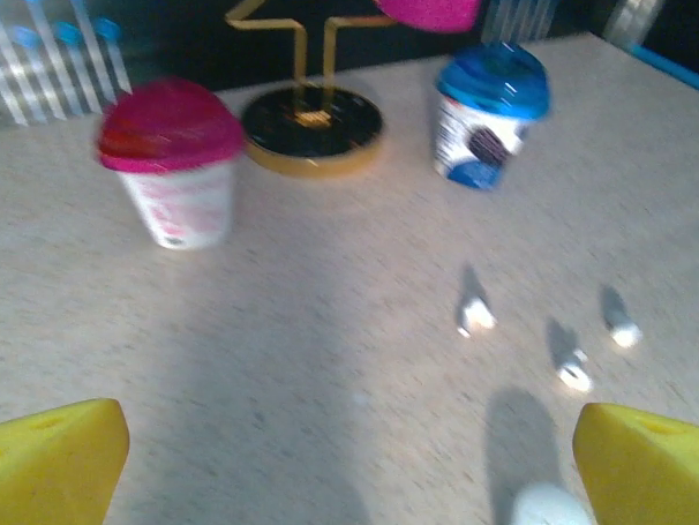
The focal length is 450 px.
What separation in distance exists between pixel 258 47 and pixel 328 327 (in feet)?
1.225

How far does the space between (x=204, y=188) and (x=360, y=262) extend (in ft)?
0.446

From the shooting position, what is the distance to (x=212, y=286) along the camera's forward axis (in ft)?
1.136

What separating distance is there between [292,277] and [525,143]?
1.065 feet

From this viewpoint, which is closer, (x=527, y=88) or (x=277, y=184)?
(x=527, y=88)

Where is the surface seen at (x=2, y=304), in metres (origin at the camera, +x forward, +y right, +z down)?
(0.322, -0.254, 0.030)

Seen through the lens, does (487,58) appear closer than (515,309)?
No

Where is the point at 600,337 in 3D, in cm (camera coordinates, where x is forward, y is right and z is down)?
(34.0, 19.0, 5.7)

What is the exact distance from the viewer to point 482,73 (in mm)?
392

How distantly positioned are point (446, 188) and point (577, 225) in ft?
0.413

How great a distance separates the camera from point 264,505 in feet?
0.816

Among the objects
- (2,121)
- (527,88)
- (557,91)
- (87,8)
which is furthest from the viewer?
(557,91)

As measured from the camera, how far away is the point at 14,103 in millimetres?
456

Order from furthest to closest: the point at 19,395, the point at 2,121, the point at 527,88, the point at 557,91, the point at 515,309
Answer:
the point at 557,91 → the point at 2,121 → the point at 527,88 → the point at 515,309 → the point at 19,395

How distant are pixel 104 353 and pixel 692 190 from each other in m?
0.573

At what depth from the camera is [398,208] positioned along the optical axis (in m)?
0.422

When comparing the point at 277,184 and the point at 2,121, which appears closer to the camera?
the point at 277,184

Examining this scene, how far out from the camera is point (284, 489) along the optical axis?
255 millimetres

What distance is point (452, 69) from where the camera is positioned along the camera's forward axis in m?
0.391

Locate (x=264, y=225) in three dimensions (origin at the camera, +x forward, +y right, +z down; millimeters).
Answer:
(395, -75, -32)

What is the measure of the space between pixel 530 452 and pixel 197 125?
302 mm

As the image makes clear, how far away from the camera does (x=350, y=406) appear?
290 mm

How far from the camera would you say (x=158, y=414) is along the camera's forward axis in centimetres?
27.8
